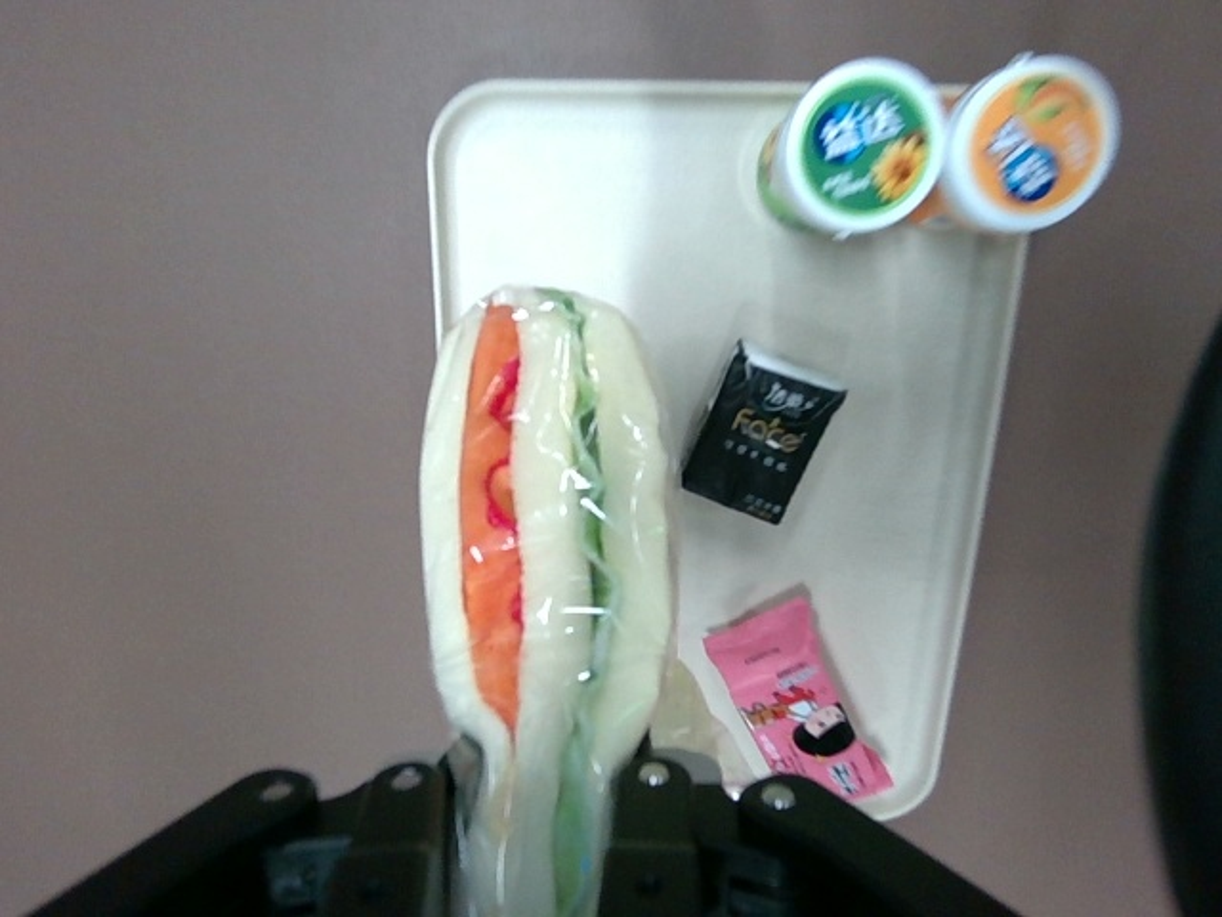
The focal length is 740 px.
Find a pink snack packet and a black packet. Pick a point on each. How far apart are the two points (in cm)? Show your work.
Pink snack packet: at (795, 696), depth ≈ 36.5 cm
Black packet: at (764, 430), depth ≈ 33.5 cm
Difference across the image ≈ 13.3 cm
Depth difference = 36.5 - 33.5 = 3.0 cm
Total distance = √(difference across the image² + depth difference²) = √(13.3² + 3.0²) = 13.6 cm
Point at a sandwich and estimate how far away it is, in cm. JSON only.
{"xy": [550, 575], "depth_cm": 12.6}
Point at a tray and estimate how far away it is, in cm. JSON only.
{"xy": [554, 180], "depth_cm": 33.3}
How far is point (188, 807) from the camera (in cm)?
44.3
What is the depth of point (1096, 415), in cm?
35.7
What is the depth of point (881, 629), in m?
0.393
